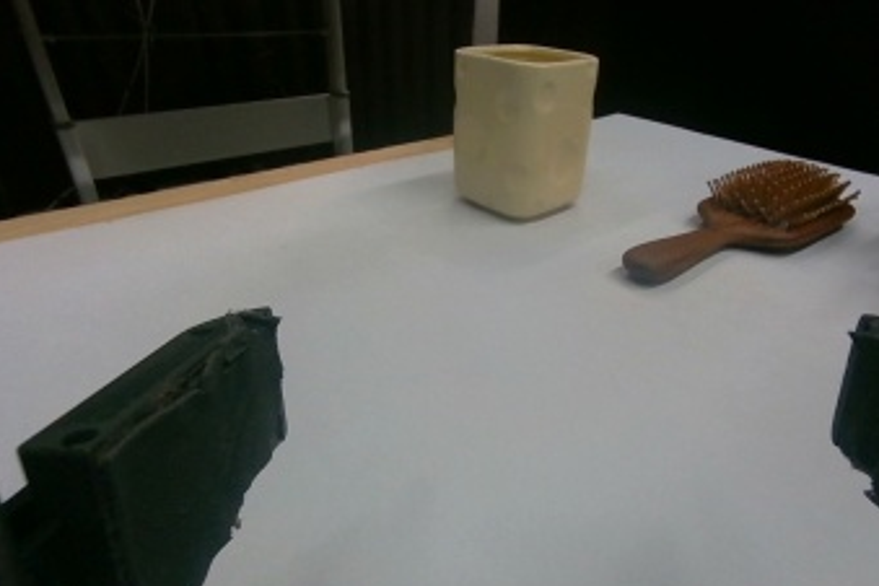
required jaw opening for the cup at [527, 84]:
10 cm.
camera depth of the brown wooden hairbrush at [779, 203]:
41 cm.
